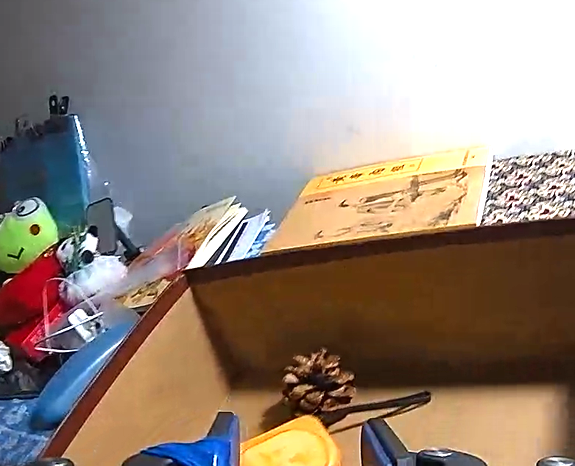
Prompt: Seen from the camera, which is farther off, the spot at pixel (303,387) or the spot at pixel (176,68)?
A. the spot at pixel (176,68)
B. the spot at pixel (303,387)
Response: A. the spot at pixel (176,68)

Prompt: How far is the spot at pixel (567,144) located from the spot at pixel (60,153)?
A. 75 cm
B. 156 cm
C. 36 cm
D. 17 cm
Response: A. 75 cm

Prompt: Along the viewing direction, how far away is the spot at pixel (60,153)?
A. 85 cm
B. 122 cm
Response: A. 85 cm

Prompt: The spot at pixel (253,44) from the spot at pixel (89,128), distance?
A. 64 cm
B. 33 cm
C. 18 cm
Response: B. 33 cm

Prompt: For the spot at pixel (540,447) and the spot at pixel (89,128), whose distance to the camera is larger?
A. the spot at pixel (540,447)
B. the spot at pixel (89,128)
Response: B. the spot at pixel (89,128)

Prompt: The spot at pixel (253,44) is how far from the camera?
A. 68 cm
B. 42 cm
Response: A. 68 cm

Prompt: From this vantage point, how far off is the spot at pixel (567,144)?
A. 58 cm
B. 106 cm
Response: A. 58 cm

